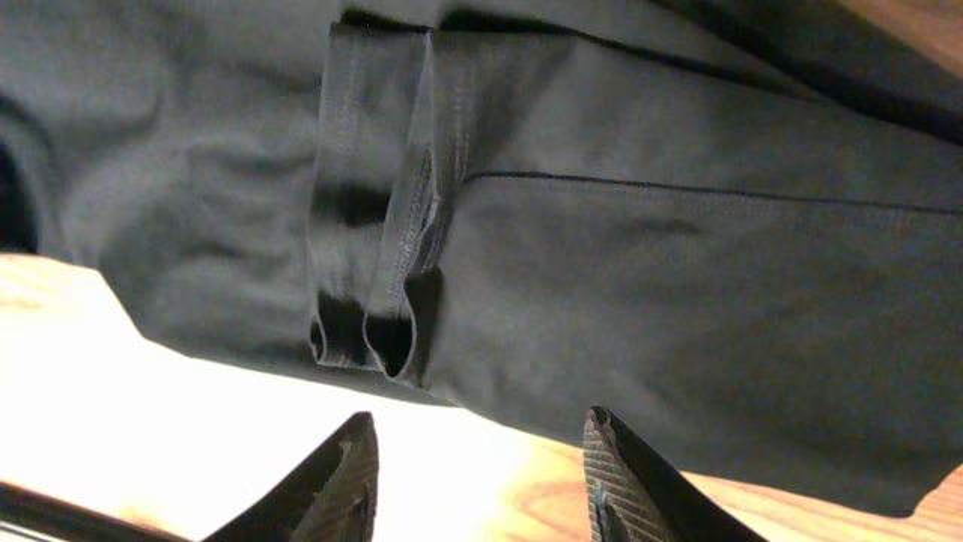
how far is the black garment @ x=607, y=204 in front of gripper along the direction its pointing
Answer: Approximately 99 millimeters.
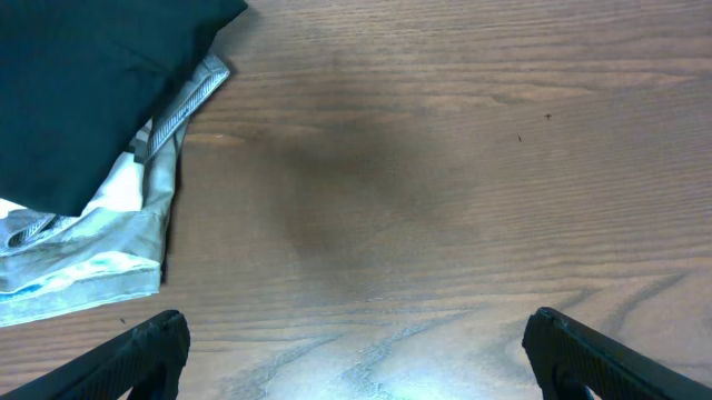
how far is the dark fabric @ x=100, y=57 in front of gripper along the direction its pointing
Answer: Approximately 192 millimeters.
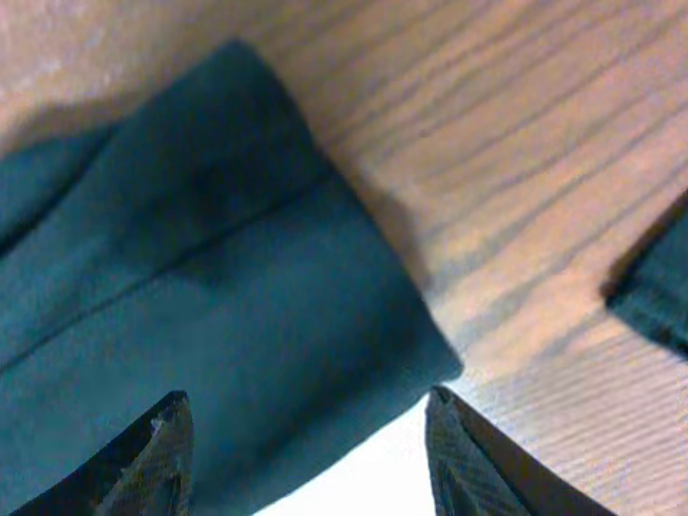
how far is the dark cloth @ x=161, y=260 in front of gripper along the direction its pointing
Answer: Approximately 56 millimeters.
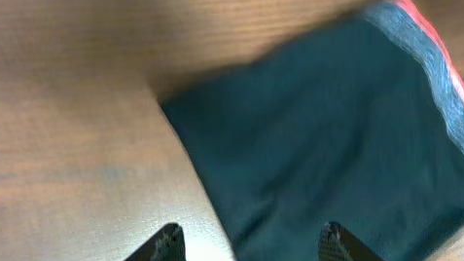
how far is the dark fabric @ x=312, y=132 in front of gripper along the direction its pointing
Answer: Approximately 164 millimeters.
